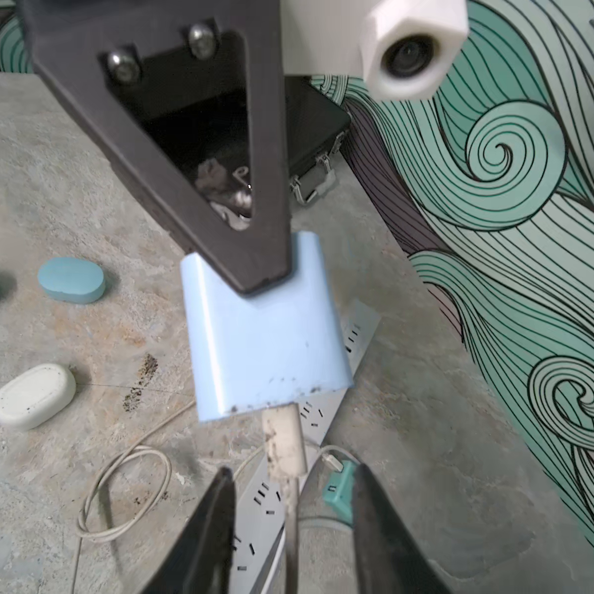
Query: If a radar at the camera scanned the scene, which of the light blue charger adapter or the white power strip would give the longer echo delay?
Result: The white power strip.
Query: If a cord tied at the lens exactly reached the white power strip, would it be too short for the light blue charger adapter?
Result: No.
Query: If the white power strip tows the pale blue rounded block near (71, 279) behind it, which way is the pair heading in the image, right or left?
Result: Right.
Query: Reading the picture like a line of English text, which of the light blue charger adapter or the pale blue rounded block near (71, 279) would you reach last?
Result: The light blue charger adapter.
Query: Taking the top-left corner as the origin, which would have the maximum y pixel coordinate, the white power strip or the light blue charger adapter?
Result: The white power strip.
